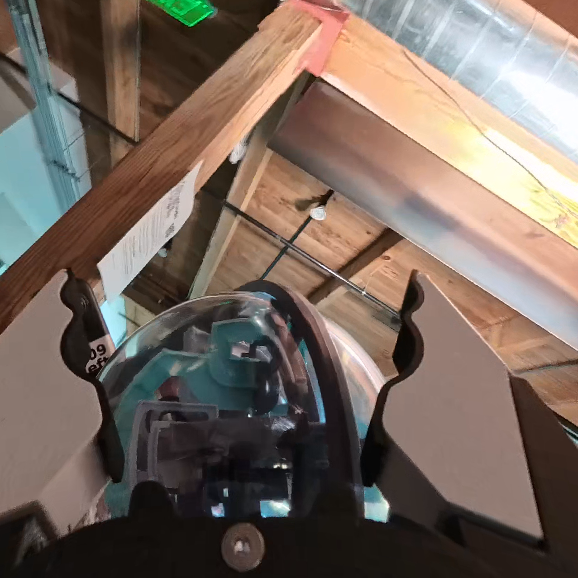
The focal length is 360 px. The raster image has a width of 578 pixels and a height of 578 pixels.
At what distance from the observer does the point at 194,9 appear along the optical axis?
1.752 meters

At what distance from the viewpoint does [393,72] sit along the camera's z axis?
1.603 m

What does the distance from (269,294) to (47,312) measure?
96 mm

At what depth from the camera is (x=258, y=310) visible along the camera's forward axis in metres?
0.163

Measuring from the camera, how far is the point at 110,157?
3.814m

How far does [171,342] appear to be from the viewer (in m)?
0.163

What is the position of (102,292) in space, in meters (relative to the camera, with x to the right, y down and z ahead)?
(-0.484, 0.009, 0.875)

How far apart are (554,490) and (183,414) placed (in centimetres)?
10.9

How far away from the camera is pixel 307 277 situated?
406.4cm

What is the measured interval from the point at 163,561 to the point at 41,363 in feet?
0.177

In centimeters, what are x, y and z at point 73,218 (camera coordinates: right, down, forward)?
(-54.2, -17.5, 84.3)

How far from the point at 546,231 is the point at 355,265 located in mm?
1575

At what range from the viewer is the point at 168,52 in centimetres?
256.4

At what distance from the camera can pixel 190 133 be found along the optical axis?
1077 mm

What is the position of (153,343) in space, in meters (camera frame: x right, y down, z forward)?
(-0.065, 0.026, 0.164)

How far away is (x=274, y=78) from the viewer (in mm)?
1336

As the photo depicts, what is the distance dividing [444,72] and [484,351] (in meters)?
1.525
